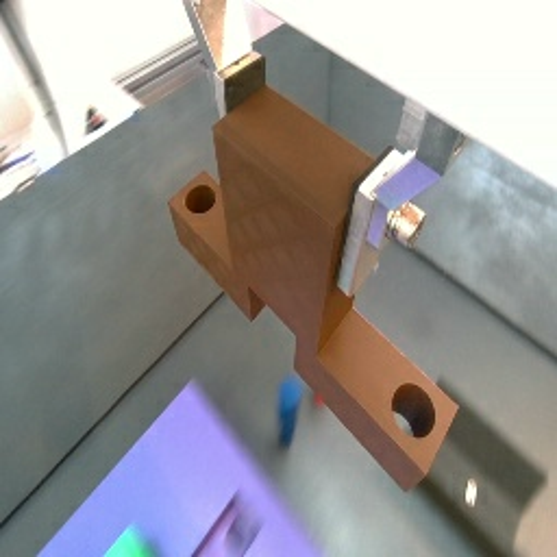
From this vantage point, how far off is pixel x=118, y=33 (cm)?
73.4

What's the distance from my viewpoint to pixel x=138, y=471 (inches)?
12.9

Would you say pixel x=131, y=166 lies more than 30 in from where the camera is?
No.

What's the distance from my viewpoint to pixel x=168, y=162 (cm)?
44.2

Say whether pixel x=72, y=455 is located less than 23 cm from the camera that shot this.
No.

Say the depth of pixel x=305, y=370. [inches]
7.7

